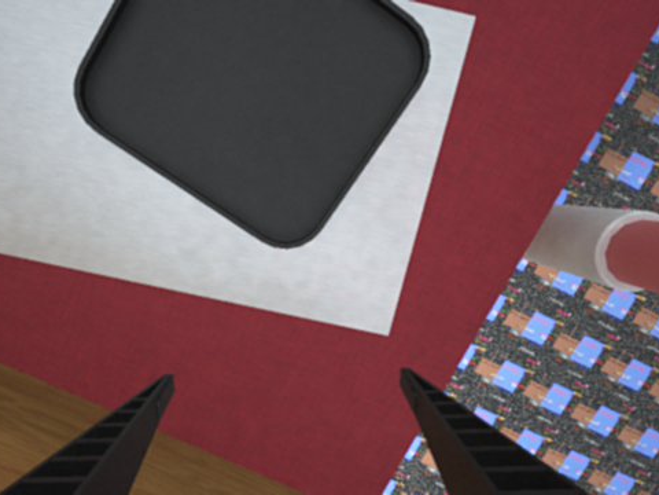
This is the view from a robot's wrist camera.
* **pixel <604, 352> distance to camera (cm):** 156.0
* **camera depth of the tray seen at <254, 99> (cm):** 40.5
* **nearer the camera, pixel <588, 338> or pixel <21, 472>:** pixel <21, 472>
